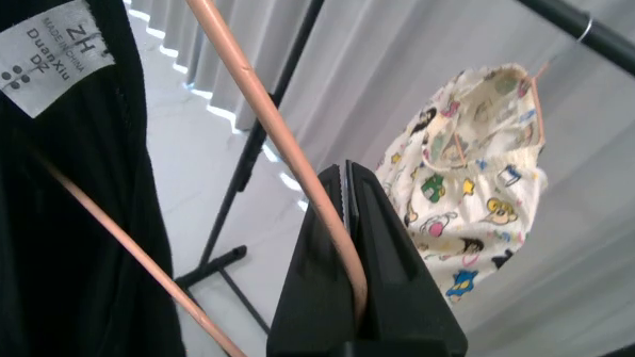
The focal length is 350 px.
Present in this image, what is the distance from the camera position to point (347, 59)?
1.389 metres

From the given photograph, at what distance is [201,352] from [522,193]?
101.2cm

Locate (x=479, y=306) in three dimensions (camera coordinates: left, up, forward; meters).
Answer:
(-0.549, -0.431, 1.156)

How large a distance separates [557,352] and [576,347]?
55mm

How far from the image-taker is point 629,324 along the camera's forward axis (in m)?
0.946

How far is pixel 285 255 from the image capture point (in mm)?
1413

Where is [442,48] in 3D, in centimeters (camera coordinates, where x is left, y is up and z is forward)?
(-41.1, 42.8, 113.4)

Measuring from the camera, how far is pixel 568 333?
101.0cm

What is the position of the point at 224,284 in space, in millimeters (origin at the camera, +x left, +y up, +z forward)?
(332, -374, 1220)

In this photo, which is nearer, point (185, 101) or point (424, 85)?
point (424, 85)

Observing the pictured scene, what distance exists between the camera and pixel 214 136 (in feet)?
5.607

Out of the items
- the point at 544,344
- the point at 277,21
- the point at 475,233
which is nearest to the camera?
the point at 475,233

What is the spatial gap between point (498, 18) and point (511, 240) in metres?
0.879

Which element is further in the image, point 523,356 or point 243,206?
point 243,206

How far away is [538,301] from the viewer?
1037 mm

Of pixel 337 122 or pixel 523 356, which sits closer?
pixel 523 356

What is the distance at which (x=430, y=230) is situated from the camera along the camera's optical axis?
47.4cm

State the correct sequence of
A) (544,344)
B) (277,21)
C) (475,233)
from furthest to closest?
(277,21) → (544,344) → (475,233)

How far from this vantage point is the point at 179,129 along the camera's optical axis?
5.386ft

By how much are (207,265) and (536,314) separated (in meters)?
1.075

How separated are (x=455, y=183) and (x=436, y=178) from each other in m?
0.036

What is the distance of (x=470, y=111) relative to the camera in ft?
1.825

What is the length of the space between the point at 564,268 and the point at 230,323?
1031 mm
